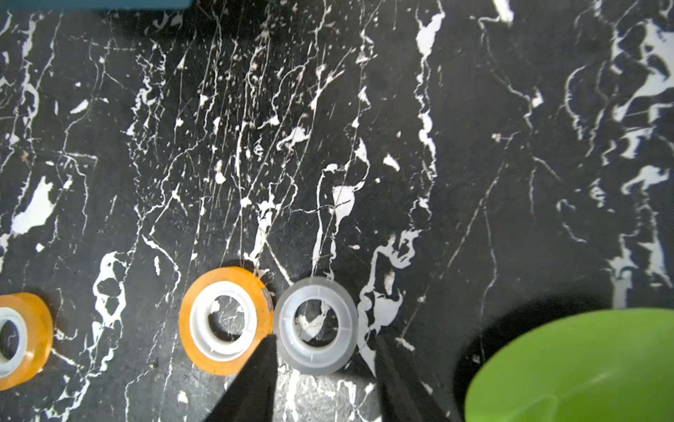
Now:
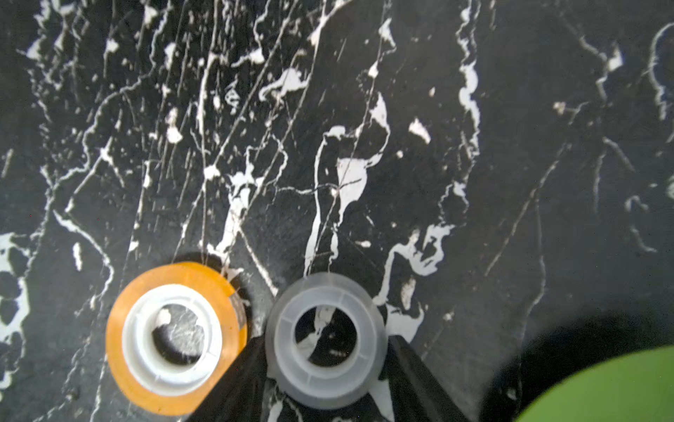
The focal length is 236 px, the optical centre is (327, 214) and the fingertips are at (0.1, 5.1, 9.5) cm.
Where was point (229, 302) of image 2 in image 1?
[261, 293]
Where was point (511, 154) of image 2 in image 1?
[461, 174]
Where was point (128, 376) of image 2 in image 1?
[194, 347]
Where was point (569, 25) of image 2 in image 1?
[498, 77]
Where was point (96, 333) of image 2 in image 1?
[169, 319]
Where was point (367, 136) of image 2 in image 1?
[353, 169]
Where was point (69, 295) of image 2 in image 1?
[151, 293]
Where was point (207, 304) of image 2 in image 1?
[246, 294]
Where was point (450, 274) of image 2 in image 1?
[420, 266]
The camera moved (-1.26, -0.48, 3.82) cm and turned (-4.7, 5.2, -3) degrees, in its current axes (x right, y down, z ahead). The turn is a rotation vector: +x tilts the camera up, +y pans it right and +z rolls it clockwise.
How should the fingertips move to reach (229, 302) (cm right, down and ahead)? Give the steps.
In image 1: (261, 293)
Lens distortion: small
Corrected for the turn = (261, 293) rotated by (4.7, -5.2, 3) degrees = (235, 270)
Parallax in y = 270 - 302 = -32 px
Pixels from centre = 270 - 214 = 56 px
Depth = (focal length × move down - pixels from centre × move ahead) / parallax = (236 × (-0.48) - 56 × 3.82) / (-32) = (-113.28 - 213.92) / (-32) = -327.2 / (-32) = 10.2 cm
Right of the camera ≈ -4.2 cm
Down from the camera ≈ 3.6 cm
From the fingertips = (right, down, depth) - fingertips = (-4.2, 3.6, 10.2) - (0.1, 5.1, 9.5) = (-4.3, -1.5, 0.7) cm
Between the fingers? maybe
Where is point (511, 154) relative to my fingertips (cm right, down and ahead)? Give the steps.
In image 1: (461, 174)
Lens distortion: small
Corrected for the turn = (461, 174) rotated by (4.7, -5.2, 3) degrees = (438, 162)
Parallax in x = 438 - 511 = -73 px
Pixels from centre = 438 - 327 = 111 px
Depth = (focal length × move right - pixels from centre × move ahead) / parallax = (236 × (-1.26) - 111 × 3.82) / (-73) = (-297.36 - 424.02) / (-73) = -721.38 / (-73) = 9.9 cm
Right of the camera ≈ 7.7 cm
Down from the camera ≈ -2.3 cm
From the fingertips = (right, down, depth) - fingertips = (7.7, -2.3, 9.9) - (0.1, 5.1, 9.5) = (7.6, -7.4, 0.4) cm
Between the fingers? no
